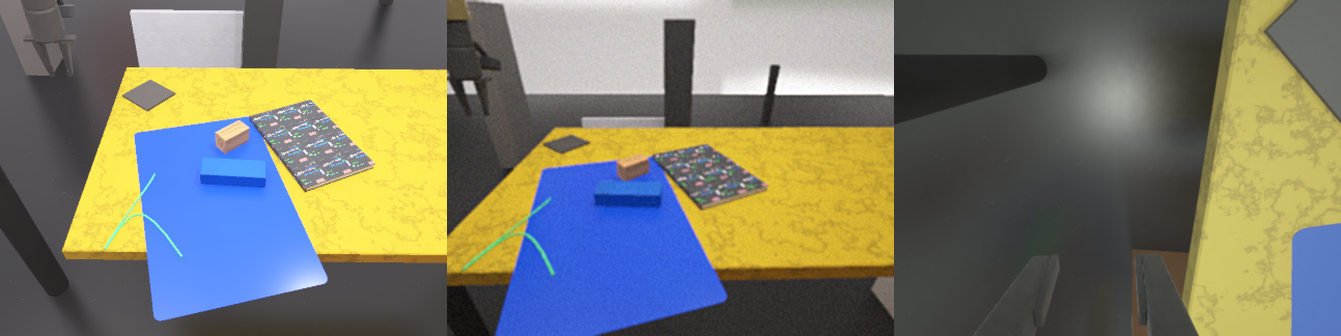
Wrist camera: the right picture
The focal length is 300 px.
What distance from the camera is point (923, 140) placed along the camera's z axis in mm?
1131

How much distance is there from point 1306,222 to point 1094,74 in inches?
35.36

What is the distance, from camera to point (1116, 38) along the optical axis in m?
0.98

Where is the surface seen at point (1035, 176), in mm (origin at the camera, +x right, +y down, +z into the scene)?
(-320, 34, 1165)

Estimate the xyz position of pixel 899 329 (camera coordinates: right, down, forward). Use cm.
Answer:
(-108.0, 79.9, 148.4)

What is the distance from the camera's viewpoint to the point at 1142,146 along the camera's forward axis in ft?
3.63

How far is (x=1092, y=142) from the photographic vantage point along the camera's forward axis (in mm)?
1107

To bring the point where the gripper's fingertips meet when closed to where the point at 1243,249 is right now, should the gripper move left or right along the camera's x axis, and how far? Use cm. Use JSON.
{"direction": "right", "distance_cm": 11.0}

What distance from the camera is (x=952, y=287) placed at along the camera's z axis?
4.516 feet

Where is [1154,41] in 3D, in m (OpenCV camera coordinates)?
(0.120, -0.413, 0.979)

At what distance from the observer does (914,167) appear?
1171mm

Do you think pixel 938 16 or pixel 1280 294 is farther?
pixel 938 16

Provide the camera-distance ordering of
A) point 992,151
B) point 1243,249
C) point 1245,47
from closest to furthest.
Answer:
point 1245,47
point 1243,249
point 992,151

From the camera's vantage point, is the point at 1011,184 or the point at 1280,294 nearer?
the point at 1280,294

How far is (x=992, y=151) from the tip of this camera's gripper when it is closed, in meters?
1.13

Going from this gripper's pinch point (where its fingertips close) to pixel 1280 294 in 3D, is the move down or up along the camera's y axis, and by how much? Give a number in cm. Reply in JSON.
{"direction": "down", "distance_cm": 7.4}

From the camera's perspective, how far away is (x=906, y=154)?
1.15 metres

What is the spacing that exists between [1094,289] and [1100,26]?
1.08m

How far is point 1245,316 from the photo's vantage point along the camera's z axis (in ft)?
0.88

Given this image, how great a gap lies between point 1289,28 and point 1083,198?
106.0cm

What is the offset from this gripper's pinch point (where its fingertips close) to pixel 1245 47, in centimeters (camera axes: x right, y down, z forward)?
(8.9, -11.1, 7.8)

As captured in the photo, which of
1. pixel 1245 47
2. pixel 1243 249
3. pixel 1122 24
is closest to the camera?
pixel 1245 47

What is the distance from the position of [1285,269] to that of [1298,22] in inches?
7.34

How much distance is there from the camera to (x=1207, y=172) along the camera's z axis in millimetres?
233

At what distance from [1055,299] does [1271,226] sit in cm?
133.9

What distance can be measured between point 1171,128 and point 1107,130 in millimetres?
232
